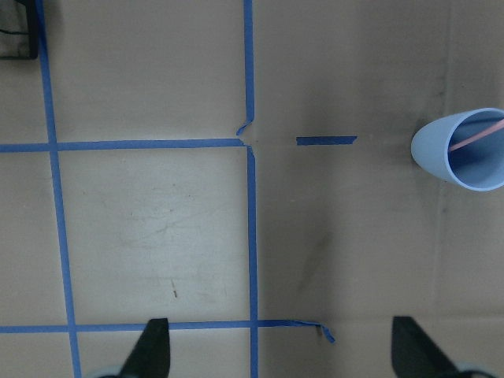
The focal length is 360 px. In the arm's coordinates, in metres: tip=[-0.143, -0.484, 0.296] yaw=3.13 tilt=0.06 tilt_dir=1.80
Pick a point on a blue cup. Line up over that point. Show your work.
Blue cup: pixel (473, 167)
Going straight down, the gripper lands at: (260, 198)
Gap right in the picture ≈ 0.238 m
Gap up in the picture ≈ 0.042 m
Picture right, in the arm's axes = (cos(yaw), sin(yaw)) = (cos(3.13), sin(3.13)) = (-1.000, 0.012)
Picture up, in the arm's axes = (-sin(yaw), cos(yaw)) = (-0.012, -1.000)
Move = gap right · picture right + gap up · picture up = 0.238 · (-1.000, 0.012) + 0.042 · (-0.012, -1.000) = (-0.239, -0.039) m
Target = tip + move = (-0.143, -0.484) + (-0.239, -0.039) = (-0.382, -0.523) m
Distance to move = √((-0.239)² + (-0.039)²) = 0.242 m
Lined up already (within 0.02 m)? 0.242 ≥ 0.02, so no
